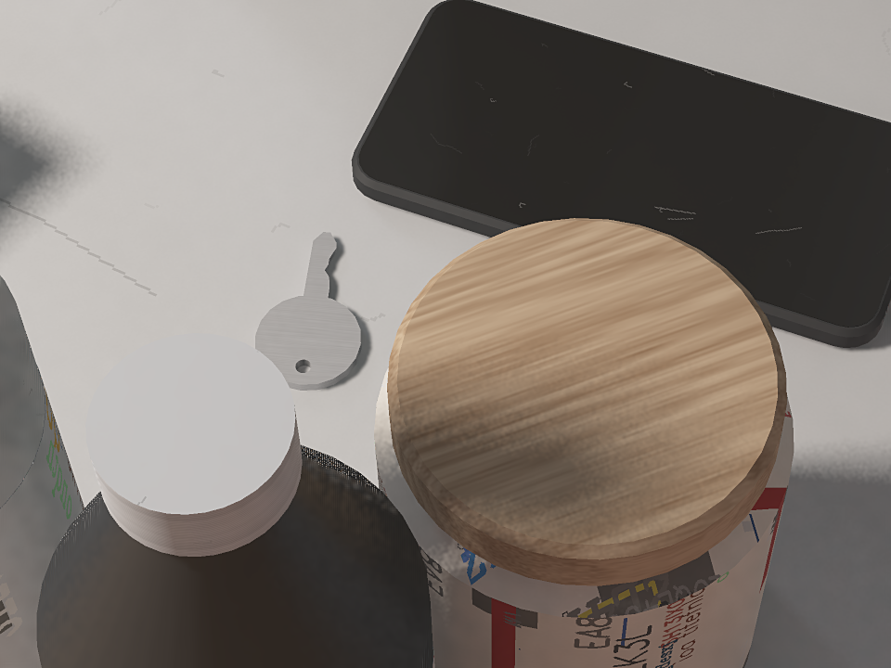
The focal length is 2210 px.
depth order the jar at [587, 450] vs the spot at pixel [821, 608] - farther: The spot at pixel [821, 608]
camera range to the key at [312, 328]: 56 cm
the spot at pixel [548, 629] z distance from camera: 43 cm
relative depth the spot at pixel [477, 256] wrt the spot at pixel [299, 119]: -16 cm
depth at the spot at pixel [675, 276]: 44 cm
